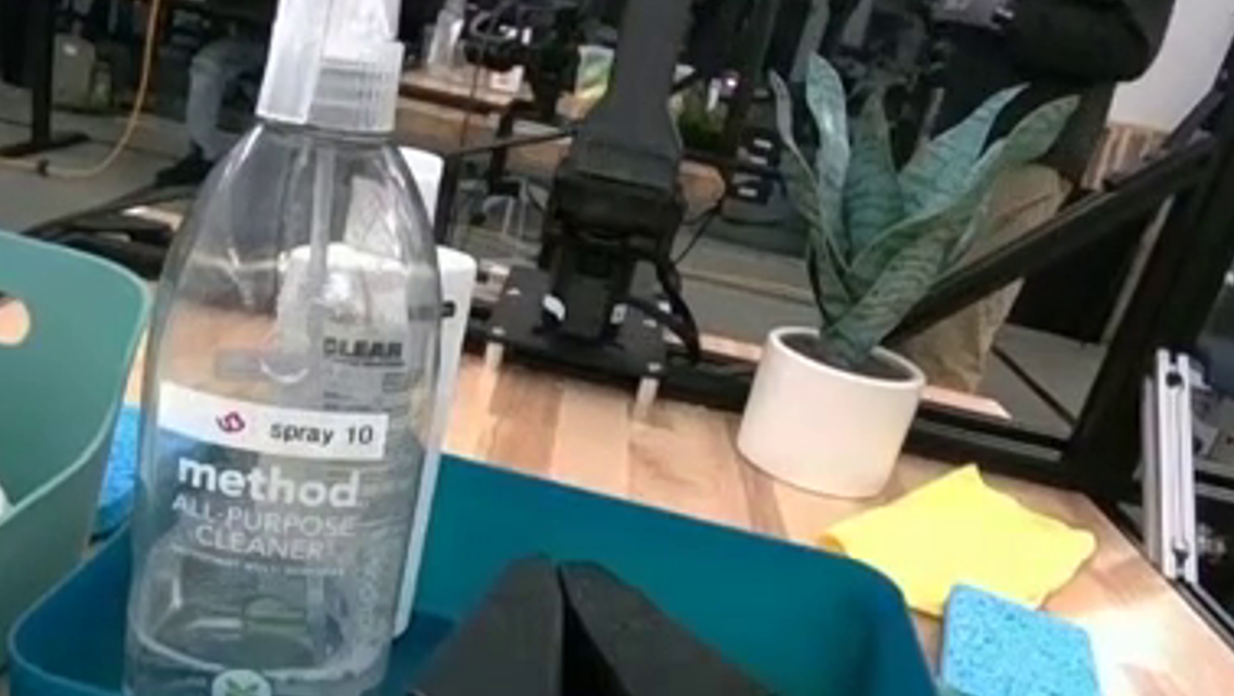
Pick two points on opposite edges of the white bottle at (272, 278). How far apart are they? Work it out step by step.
Physical size ≈ 6.7 cm
Edge pixels: (167, 260), (440, 308)
Size in the image = √((440 − 167)² + (308 − 260)²) = 277 px
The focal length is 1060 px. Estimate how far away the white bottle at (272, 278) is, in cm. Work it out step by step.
Depth = focal length × physical size ÷ size in the image = 1060 × 6.7 ÷ 277 = 25.6 cm
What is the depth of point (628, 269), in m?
0.719
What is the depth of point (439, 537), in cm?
42.3
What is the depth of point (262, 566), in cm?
26.8
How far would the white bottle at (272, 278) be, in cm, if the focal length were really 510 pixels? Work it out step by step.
Depth = focal length × physical size ÷ size in the image = 510 × 6.7 ÷ 277 = 12.3 cm
